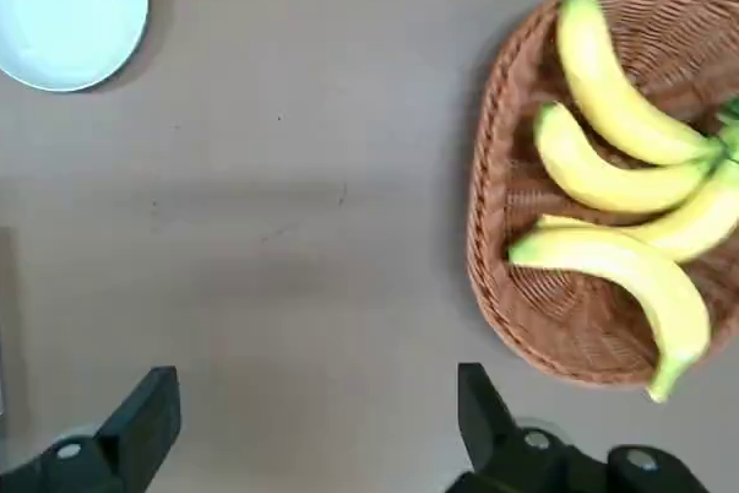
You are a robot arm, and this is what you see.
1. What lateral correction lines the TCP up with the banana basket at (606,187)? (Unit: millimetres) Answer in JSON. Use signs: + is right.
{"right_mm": 223}
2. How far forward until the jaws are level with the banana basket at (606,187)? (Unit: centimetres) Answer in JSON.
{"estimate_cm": 24.6}
